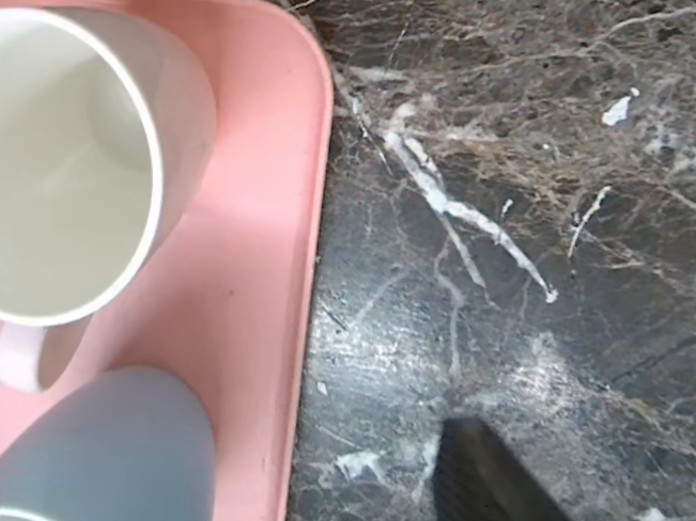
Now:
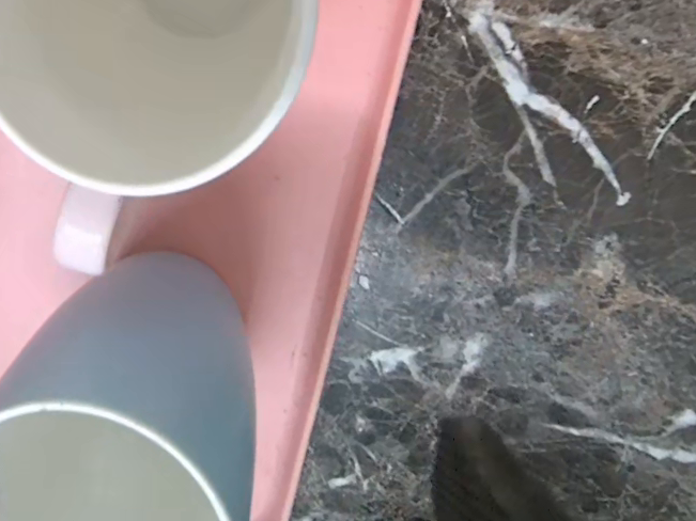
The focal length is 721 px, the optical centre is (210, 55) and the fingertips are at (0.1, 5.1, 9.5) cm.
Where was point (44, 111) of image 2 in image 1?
out of view
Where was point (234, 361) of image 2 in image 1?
[195, 470]
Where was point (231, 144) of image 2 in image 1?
[114, 276]
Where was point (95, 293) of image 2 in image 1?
[67, 408]
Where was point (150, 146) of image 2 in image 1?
[67, 280]
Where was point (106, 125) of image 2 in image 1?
[27, 263]
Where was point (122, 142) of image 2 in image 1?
[37, 278]
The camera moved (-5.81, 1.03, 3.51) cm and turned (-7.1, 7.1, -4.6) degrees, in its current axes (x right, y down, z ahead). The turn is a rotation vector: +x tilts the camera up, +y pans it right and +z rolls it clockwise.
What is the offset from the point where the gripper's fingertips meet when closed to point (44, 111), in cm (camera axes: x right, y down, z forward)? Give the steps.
Match in image 1: out of view, so can't triangulate
Estimated depth ≈ 17.4 cm
Right of the camera = (x - centre x) * depth / focal length = (44 - 210) * 17.4 / 721 = -4.0 cm
Down from the camera = (y - centre y) * depth / focal length = (111 - 55) * 17.4 / 721 = 1.4 cm
From the fingertips = (right, down, depth) - fingertips = (-4.0, 1.4, 17.4) - (0.1, 5.1, 9.5) = (-4.1, -3.7, 7.9) cm
Is that point where the fingertips would close? no
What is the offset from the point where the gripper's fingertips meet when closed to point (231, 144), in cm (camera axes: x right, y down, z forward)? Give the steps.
Match in image 1: (114, 276)
Lens distortion: small
Corrected for the turn = (114, 276) rotated by (7.1, -7.1, 4.6) degrees = (11, 174)
Disparity in x = 11 - 231 = -220 px
Pixels from centre = 11 - 210 = -199 px
Depth = (focal length * move right - pixels from centre * move ahead) / disparity = (721 * (-5.81) - (-199) * 3.51) / (-220) = (-4189.01 - (-698.49)) / (-220) = -3490.52 / (-220) = 15.9 cm
Right of the camera ≈ 0.4 cm
Down from the camera ≈ 1.8 cm
From the fingertips = (right, down, depth) - fingertips = (0.4, 1.8, 15.9) - (0.1, 5.1, 9.5) = (0.3, -3.3, 6.4) cm
Is that point where the fingertips would close? no
